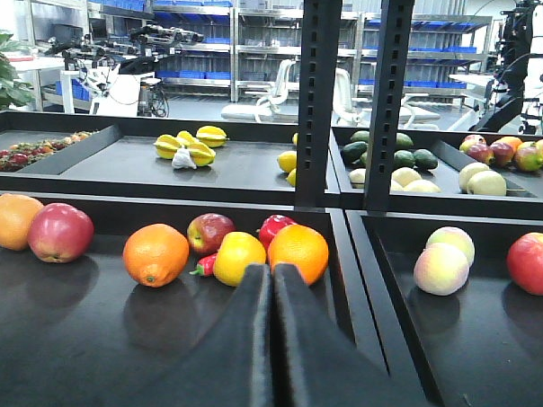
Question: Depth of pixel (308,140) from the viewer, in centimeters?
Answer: 78.7 cm

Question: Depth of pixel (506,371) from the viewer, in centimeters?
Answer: 52.7 cm

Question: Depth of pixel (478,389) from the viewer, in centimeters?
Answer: 50.0 cm

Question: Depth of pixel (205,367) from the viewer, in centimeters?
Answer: 7.2 cm

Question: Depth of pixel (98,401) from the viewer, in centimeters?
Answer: 46.8 cm

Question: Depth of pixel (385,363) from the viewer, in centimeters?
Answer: 44.4 cm

